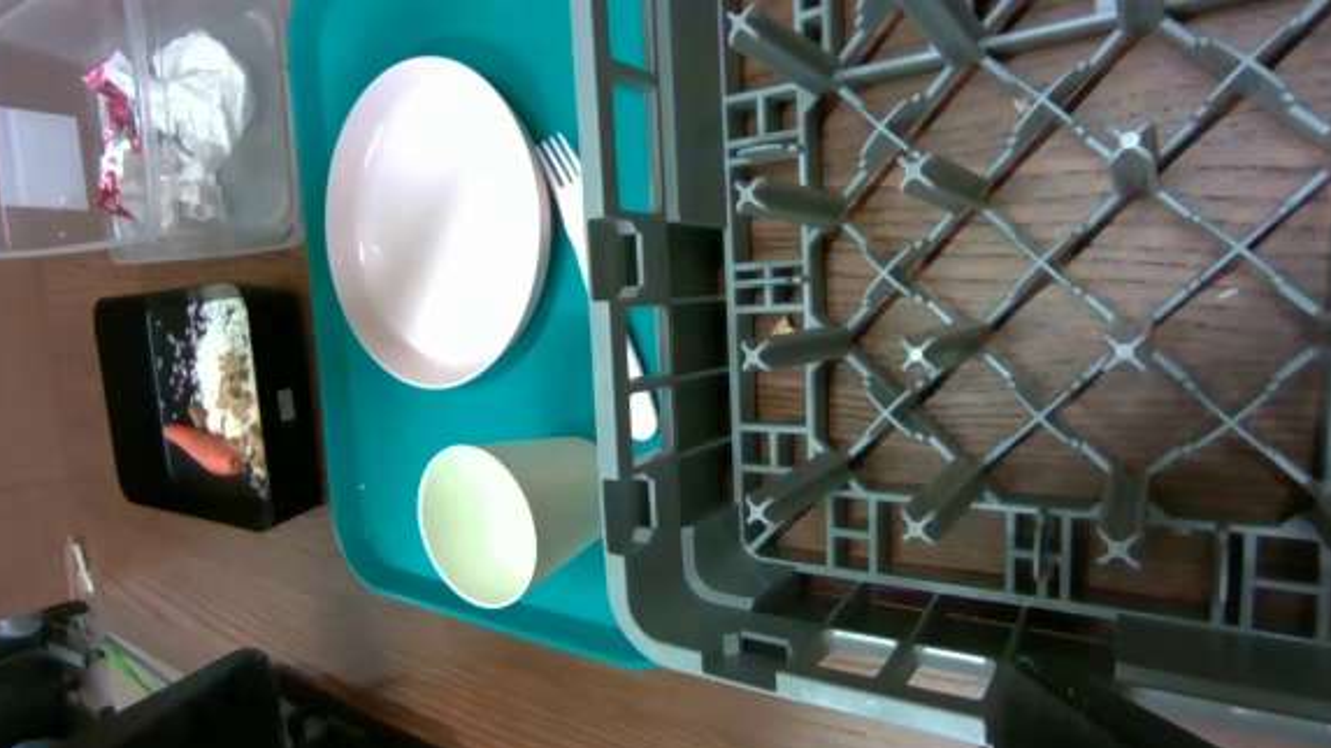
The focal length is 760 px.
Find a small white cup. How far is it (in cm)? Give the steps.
Position in the image: (507, 495)
Endpoints: (504, 445), (516, 600)
Size in the image = √((516 - 504)² + (600 - 445)²) = 155 px
Real size ≈ 7.0 cm
Distance = focal length · real size / size in the image = 760 · 7.0 / 155 = 34.3 cm
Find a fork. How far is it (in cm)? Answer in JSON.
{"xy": [558, 159], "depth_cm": 38.7}
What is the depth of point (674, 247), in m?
0.30
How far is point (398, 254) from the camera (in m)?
0.48
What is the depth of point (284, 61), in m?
0.52
